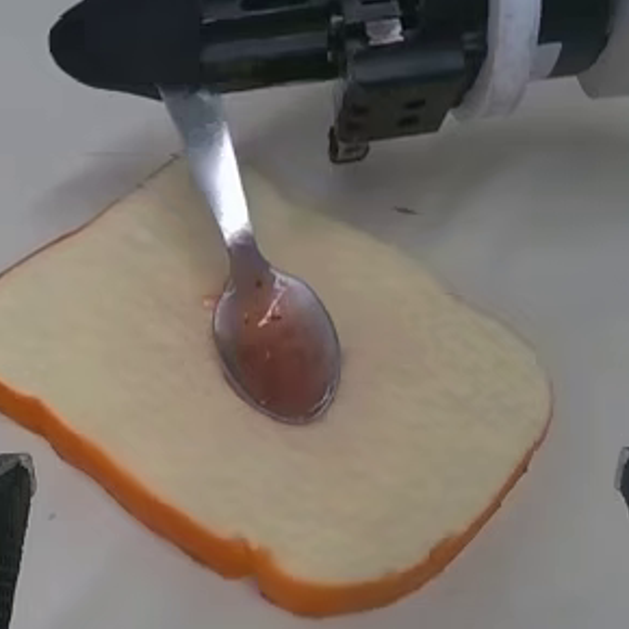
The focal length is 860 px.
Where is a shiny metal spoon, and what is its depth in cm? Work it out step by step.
Position in the image: (274, 332)
Edge pixels: (193, 90), (304, 422)
Size in pixels = sqrt((304 - 193)^2 + (422 - 90)^2) = 350 px
True size ≈ 9.6 cm
Depth = focal length * true size / size in pixels = 860 * 9.6 / 350 = 23.6 cm
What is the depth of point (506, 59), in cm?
20.6
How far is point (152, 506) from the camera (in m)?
0.20
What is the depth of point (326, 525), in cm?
20.0
